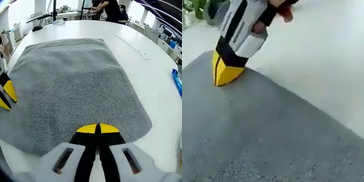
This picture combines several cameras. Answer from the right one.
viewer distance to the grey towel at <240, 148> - 14.8 cm
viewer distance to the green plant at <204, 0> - 51.2 cm
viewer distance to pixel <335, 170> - 12.3 cm
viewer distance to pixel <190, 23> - 61.6 cm
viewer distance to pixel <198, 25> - 60.8 cm
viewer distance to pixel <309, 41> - 34.2 cm
